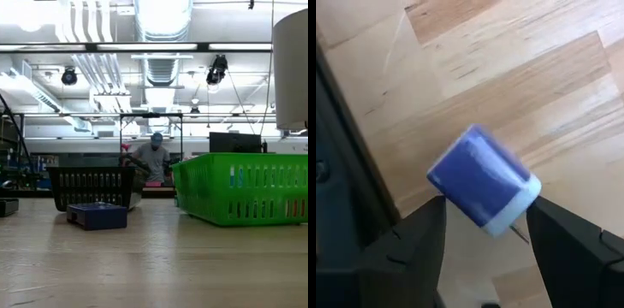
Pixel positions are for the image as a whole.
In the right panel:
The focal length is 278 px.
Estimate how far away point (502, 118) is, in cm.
11.9
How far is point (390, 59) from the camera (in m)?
0.12
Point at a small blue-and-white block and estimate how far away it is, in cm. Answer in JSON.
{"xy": [482, 179], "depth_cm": 9.0}
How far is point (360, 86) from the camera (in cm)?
12.6
